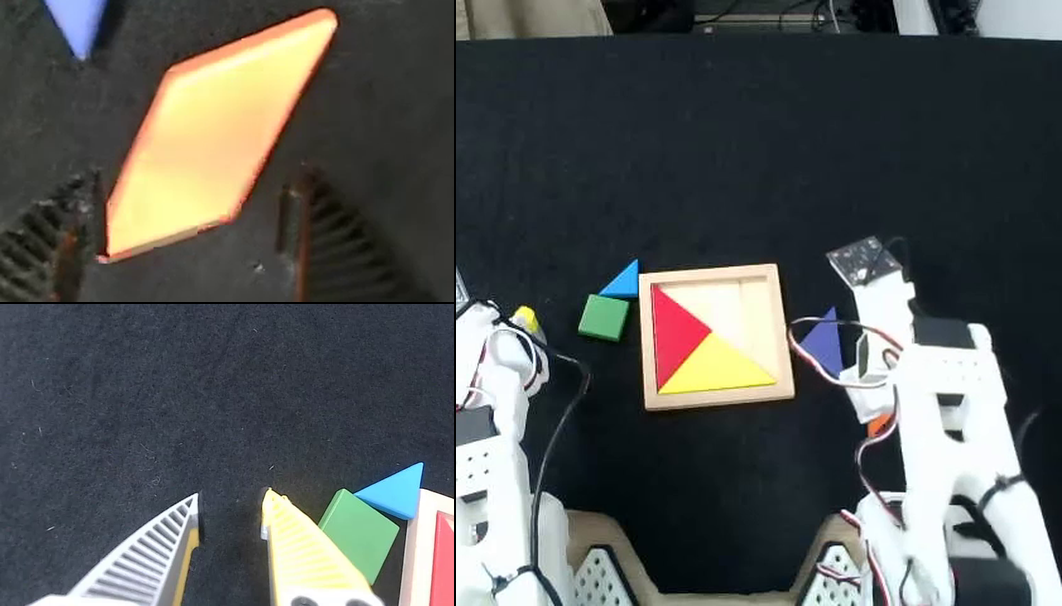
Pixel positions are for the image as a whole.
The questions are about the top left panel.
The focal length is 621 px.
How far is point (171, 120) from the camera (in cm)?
13.3
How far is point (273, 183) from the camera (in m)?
0.146
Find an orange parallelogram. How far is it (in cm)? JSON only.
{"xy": [216, 135], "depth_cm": 13.5}
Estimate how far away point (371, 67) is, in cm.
13.5
